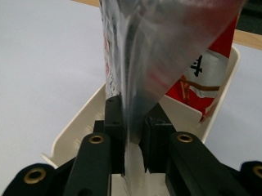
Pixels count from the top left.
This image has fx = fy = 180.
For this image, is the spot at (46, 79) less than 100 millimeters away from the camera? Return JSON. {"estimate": false}
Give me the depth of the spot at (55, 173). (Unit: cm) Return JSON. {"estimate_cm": 5.6}
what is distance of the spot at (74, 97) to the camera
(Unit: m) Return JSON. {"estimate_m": 0.303}
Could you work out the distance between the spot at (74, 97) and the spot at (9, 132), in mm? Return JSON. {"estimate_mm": 116}
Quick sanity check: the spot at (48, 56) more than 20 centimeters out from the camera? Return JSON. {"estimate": true}
